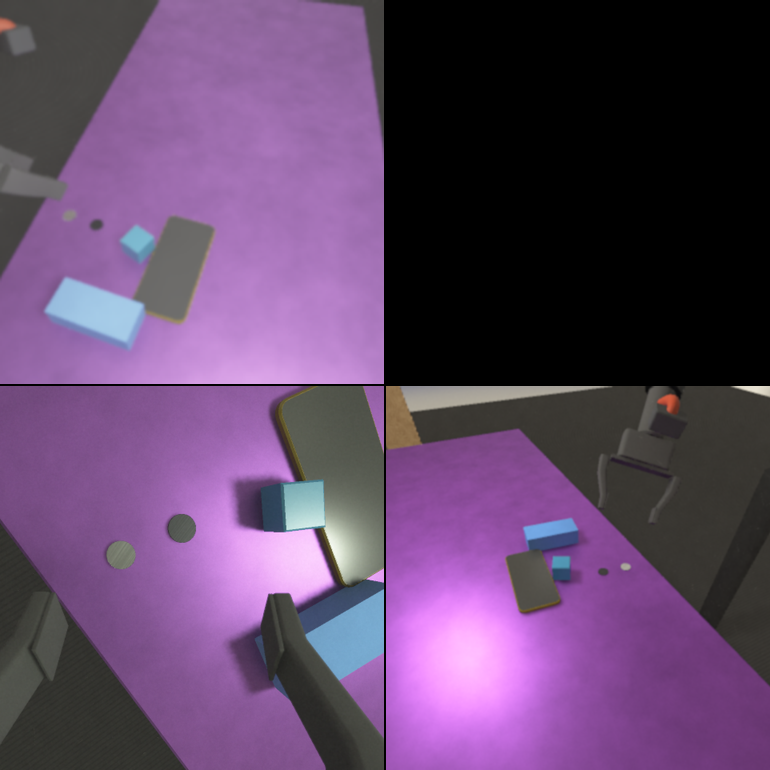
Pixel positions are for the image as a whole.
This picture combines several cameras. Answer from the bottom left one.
How far is the surface at column 306, row 685 from me, looking through this camera (millimeters)? Digits only.
121
How far is the coin seen at column 121, row 555 from me, looking through this camera (millimeters)? Digits only.
248
How far is the phone seen at column 351, row 476 from me, looking through this camera (millimeters)? Digits only.
280
How far is the block seen at column 293, row 506 from me, looking through this camera (millimeters)? Digits only.
244
How far is the surface at column 97, row 641 from me, looking through this camera (millimeters)? Digits only.
254
How far is the surface at column 249, row 707 from me, looking through this camera (millimeters)? Digits only.
293
I'd like to know which is nearer the camera: the surface at column 124, row 636 or the surface at column 86, row 661.
surface at column 124, row 636
